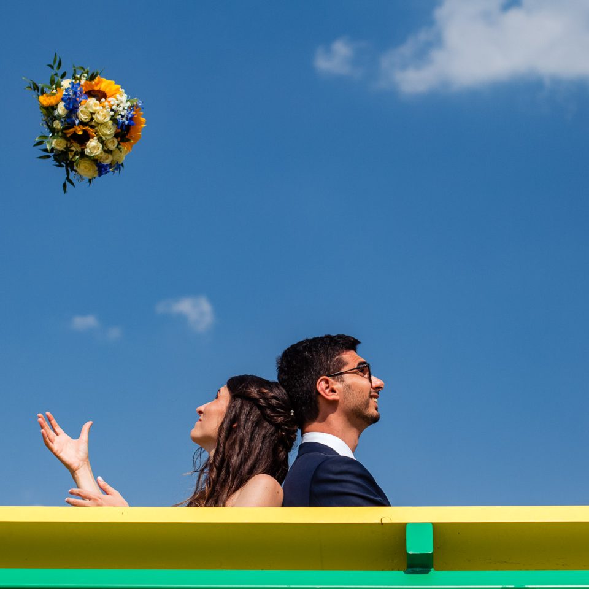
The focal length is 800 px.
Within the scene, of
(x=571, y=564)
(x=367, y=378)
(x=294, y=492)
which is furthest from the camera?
(x=367, y=378)

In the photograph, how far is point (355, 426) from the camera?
14.9ft

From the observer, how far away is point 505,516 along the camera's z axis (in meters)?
2.07

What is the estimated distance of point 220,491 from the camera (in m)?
4.38

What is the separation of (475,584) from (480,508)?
193 millimetres

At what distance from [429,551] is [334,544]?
0.80 ft

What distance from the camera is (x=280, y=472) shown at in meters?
4.56

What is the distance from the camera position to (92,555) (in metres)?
2.13

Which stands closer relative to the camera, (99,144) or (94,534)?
(94,534)

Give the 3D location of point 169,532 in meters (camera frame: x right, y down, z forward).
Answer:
(-0.33, 0.63, 2.12)

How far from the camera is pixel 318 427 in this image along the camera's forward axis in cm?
457

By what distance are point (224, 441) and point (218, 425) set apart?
0.12 metres

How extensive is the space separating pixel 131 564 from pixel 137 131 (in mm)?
4062

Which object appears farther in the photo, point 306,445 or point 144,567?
point 306,445

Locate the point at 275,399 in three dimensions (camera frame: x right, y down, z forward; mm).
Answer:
(-108, 610, 4637)

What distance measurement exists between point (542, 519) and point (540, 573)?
0.43 feet

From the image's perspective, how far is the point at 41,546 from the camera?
2.15 meters

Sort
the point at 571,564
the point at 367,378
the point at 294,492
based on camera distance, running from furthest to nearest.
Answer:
1. the point at 367,378
2. the point at 294,492
3. the point at 571,564

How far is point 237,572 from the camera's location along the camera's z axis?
2.07 m

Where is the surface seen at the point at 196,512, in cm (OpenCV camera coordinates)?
(-27, 59, 216)

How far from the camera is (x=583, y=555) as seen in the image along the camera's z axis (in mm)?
2043

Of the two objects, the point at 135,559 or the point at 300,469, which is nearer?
the point at 135,559

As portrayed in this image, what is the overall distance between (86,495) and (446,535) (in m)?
1.86
